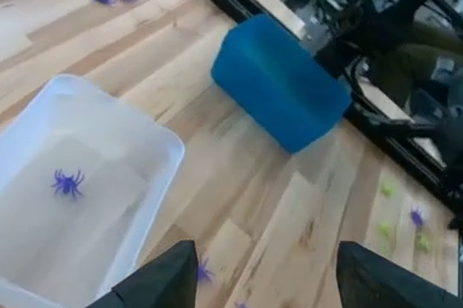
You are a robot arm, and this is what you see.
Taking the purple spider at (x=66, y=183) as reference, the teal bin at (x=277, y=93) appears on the right side in the photo.
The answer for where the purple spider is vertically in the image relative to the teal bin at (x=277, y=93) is down.
